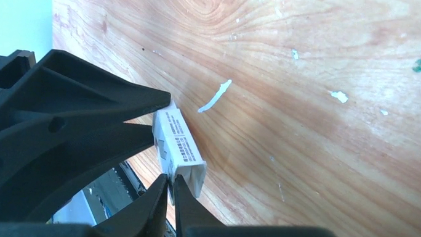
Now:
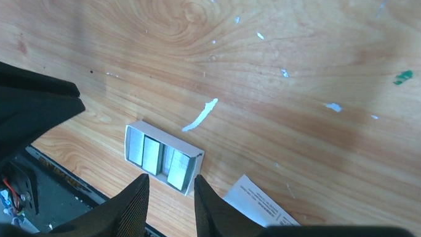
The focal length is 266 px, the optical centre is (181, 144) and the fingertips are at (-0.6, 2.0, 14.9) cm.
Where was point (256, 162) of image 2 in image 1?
[254, 152]
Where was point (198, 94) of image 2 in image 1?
[216, 74]
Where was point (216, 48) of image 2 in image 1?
[239, 26]
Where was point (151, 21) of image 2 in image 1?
[192, 1]
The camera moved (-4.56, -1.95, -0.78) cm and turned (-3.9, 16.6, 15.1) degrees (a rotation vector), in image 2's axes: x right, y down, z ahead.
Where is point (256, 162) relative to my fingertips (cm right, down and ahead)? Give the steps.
Same point in image 1: (254, 152)
Lens distortion: small
Corrected for the turn = (254, 152) rotated by (3.9, -16.6, -15.1) degrees = (173, 125)
Shift in x = 173 - 256 = -83 px
Pixels from centre = 173 - 181 = -8 px
Depth = (focal length × move right - pixels from centre × move ahead) / shift = (266 × (-4.56) - (-8) × (-0.78)) / (-83) = (-1212.96 - 6.24) / (-83) = -1219.2 / (-83) = 14.7 cm
Right of the camera = (x - centre x) × depth / focal length = (256 - 181) × 14.7 / 266 = 4.1 cm
Down from the camera = (y - centre y) × depth / focal length = (162 - 144) × 14.7 / 266 = 1.0 cm
From the fingertips = (right, down, depth) - fingertips = (4.1, 1.0, 14.7) - (-0.6, 2.0, 14.9) = (4.7, -1.0, -0.2) cm
Between the fingers? maybe
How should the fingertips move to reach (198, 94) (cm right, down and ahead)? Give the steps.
Same point in image 1: (216, 74)
Lens distortion: small
Corrected for the turn = (216, 74) rotated by (3.9, -16.6, -15.1) degrees = (116, 57)
Shift in x = 116 - 198 = -82 px
Pixels from centre = 116 - 181 = -65 px
Depth = (focal length × move right - pixels from centre × move ahead) / shift = (266 × (-4.56) - (-65) × (-0.78)) / (-82) = (-1212.96 - 50.7) / (-82) = -1263.66 / (-82) = 15.4 cm
Right of the camera = (x - centre x) × depth / focal length = (198 - 181) × 15.4 / 266 = 1.0 cm
Down from the camera = (y - centre y) × depth / focal length = (94 - 144) × 15.4 / 266 = -2.9 cm
From the fingertips = (right, down, depth) - fingertips = (1.0, -2.9, 15.4) - (-0.6, 2.0, 14.9) = (1.6, -4.9, 0.5) cm
Between the fingers? no
